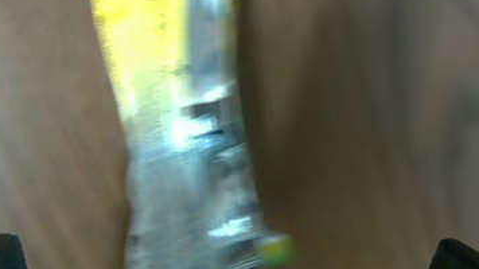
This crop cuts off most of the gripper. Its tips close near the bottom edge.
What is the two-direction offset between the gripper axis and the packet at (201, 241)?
0.7 cm to the left and 3.0 cm down
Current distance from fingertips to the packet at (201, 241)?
4.8 cm
